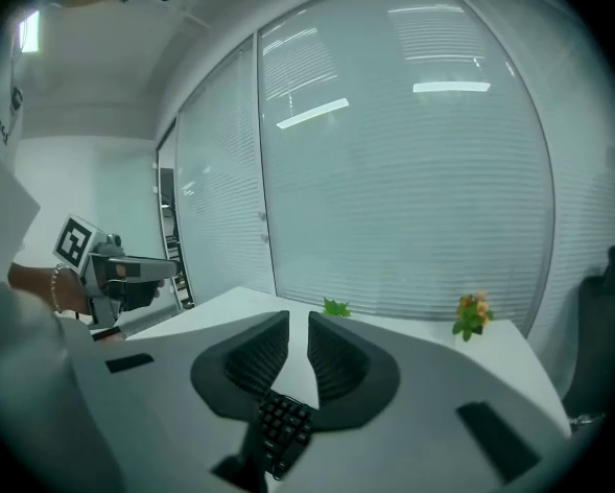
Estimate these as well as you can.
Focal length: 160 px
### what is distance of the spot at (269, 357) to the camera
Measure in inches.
Its depth is about 3.3 in.

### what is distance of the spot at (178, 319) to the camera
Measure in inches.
Its depth is about 19.7 in.

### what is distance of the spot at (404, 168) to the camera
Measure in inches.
Its depth is about 15.6 in.

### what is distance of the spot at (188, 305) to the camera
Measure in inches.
Its depth is about 60.0 in.

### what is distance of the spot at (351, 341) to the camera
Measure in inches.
Its depth is about 2.8 in.

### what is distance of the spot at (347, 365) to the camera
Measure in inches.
Its depth is about 2.7 in.

